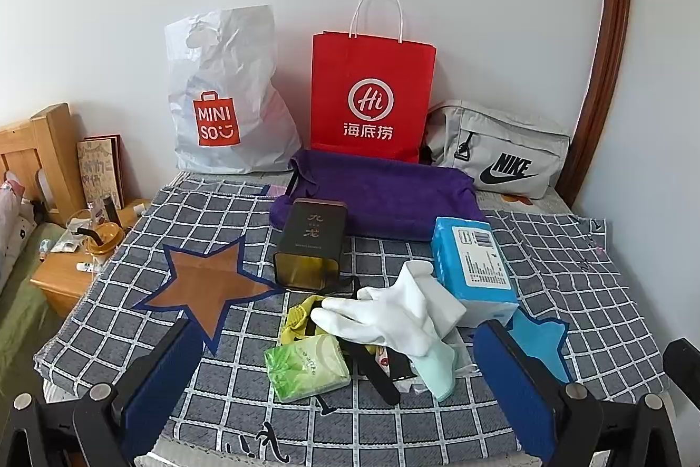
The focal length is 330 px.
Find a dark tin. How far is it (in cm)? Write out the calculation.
Position in the image: (313, 243)
Edge pixels: (279, 240), (342, 249)
Apparent span = √((342 - 279)² + (249 - 240)²) = 64 px
Real span ≈ 7.7 cm
Depth = focal length · real span / apparent span = 330 · 7.7 / 64 = 39.7 cm
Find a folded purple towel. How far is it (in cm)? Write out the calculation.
Position in the image: (387, 196)
Edge pixels: (286, 188), (479, 206)
Apparent span = √((479 - 286)² + (206 - 188)²) = 194 px
Real span ≈ 34.7 cm
Depth = focal length · real span / apparent span = 330 · 34.7 / 194 = 59.0 cm
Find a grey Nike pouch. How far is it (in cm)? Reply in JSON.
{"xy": [497, 151], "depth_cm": 60.4}
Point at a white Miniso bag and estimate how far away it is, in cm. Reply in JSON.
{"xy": [226, 101], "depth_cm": 49.1}
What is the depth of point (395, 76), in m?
0.55
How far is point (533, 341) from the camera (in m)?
0.35
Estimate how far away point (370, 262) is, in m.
0.46
